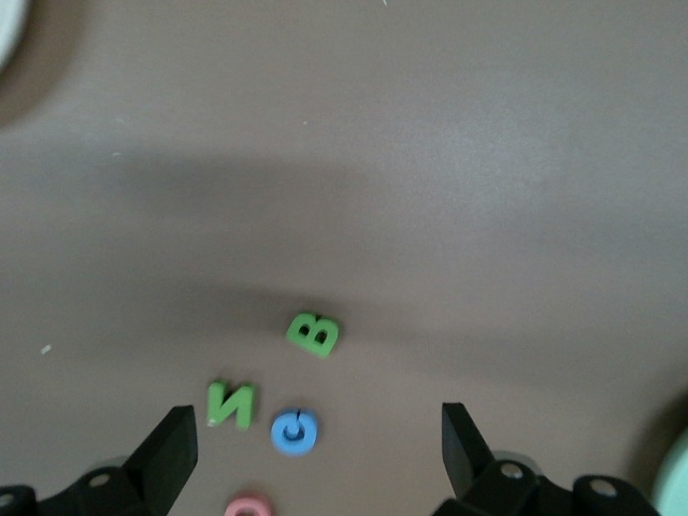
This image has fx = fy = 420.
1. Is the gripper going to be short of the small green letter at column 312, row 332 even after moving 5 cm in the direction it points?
yes
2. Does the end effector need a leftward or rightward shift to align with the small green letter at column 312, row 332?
For the small green letter at column 312, row 332, it's left.
